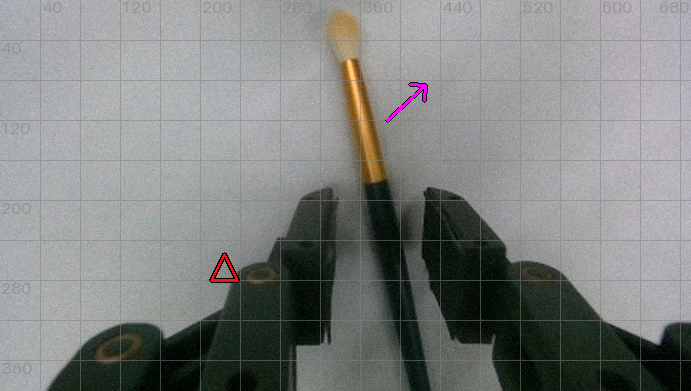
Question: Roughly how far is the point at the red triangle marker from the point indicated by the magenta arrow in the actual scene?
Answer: Approximately 0.082 m

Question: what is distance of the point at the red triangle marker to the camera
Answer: Approximately 0.105 m

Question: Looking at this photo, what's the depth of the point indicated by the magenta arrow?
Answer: Approximately 0.107 m

